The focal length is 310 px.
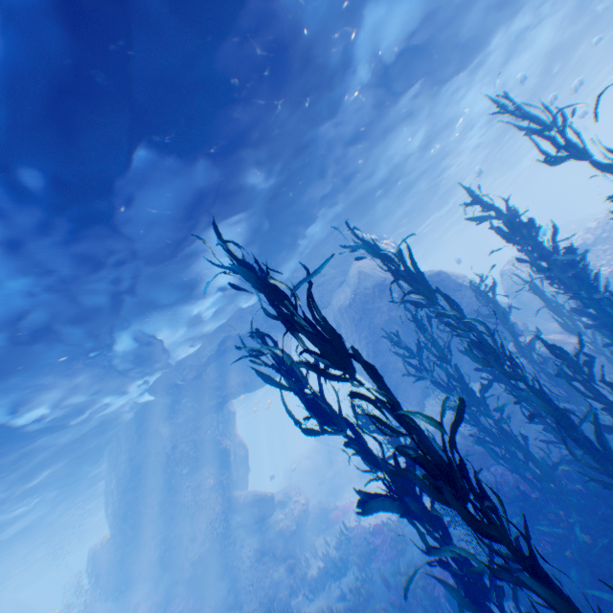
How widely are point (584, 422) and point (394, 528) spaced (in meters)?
8.15

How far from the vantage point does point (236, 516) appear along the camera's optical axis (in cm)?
2173

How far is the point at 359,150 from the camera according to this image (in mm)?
12328

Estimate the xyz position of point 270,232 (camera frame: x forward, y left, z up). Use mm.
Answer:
(12742, 1493, 3086)

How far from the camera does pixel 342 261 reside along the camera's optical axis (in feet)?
57.2

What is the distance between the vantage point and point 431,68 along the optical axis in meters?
11.2

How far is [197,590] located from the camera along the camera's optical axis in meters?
16.8

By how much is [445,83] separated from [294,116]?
8108 mm

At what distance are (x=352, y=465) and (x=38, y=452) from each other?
71.2 ft

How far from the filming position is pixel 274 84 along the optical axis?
7555 mm

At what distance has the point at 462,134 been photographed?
18.1 meters

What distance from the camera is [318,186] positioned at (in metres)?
12.4

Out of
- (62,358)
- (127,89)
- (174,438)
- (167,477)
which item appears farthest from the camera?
(167,477)

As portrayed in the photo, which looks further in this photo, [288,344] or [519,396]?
[288,344]

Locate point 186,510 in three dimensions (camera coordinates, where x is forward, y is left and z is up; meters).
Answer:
(18.48, 7.25, -12.33)

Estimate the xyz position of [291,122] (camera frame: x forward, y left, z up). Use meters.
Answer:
(8.84, 0.43, 5.32)

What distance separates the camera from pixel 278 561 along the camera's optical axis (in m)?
16.1

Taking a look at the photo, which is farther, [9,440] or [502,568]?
[9,440]

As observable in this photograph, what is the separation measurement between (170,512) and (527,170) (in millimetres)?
60397

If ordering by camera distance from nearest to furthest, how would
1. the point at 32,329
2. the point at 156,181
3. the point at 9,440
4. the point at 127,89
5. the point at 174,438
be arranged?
1. the point at 127,89
2. the point at 156,181
3. the point at 32,329
4. the point at 9,440
5. the point at 174,438

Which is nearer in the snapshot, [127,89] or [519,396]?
[519,396]

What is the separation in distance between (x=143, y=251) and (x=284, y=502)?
17.4 m

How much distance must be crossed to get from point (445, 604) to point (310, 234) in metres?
13.9
